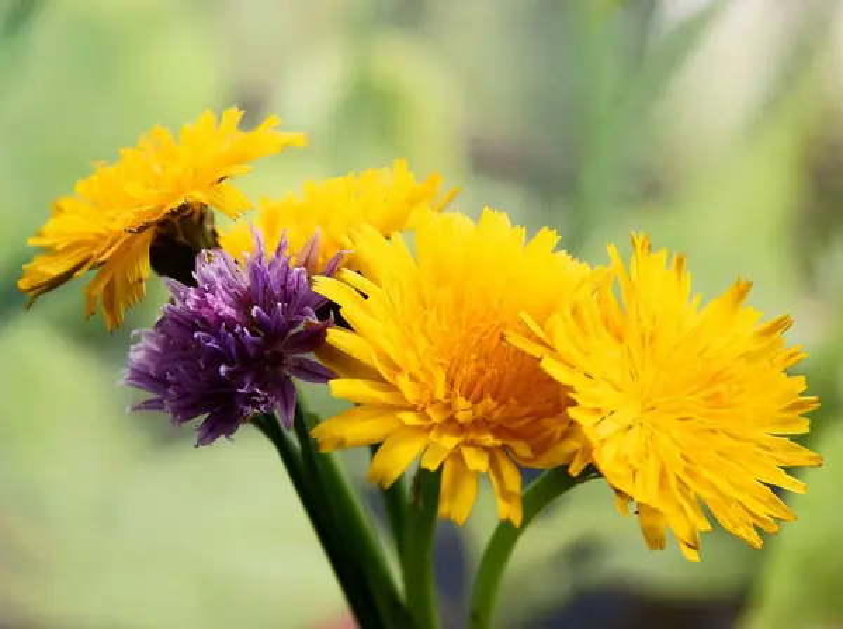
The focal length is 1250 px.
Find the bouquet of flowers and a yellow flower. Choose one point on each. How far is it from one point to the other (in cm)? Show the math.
Bouquet of flowers: at (429, 355), depth ≈ 15.8 cm
Yellow flower: at (680, 399), depth ≈ 15.9 cm
Difference in the image plane ≈ 3.3 cm
Depth difference = 15.9 - 15.8 = 0.1 cm
Distance = √(difference in the image plane² + depth difference²) = √(3.3² + 0.1²) = 3.3 cm
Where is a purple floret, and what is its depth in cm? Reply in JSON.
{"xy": [231, 343], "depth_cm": 15.5}
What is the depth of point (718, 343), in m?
0.164
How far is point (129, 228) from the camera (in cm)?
16.3
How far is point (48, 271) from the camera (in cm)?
17.0
